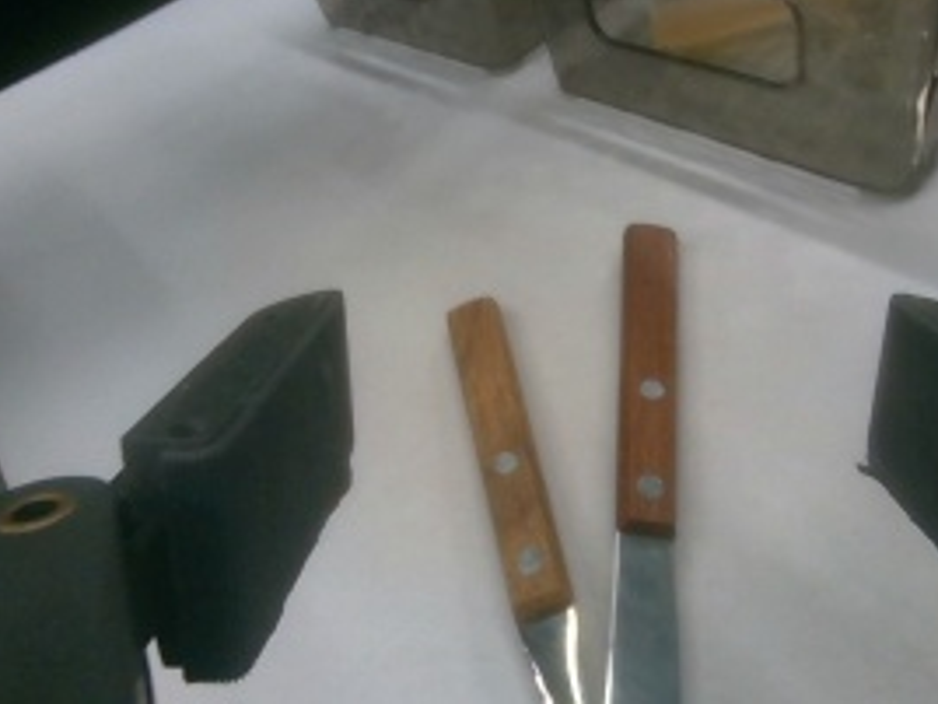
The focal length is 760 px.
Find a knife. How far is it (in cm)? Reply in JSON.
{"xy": [540, 590], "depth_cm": 16.0}
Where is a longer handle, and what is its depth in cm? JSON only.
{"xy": [649, 313], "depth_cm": 20.8}
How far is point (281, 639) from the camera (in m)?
0.180
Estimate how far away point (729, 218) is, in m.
0.241
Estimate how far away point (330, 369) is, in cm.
8.9
